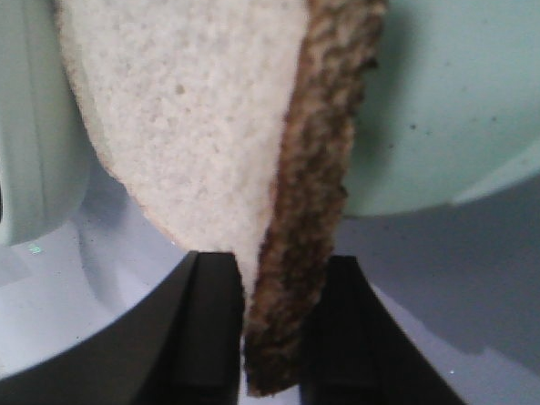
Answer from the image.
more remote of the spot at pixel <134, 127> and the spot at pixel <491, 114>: the spot at pixel <134, 127>
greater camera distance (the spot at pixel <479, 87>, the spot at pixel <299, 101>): the spot at pixel <479, 87>
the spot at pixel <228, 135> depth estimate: 0.119 metres
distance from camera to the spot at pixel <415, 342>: 0.129 metres
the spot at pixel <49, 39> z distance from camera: 0.167 metres
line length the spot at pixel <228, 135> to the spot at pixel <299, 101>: 0.050 metres
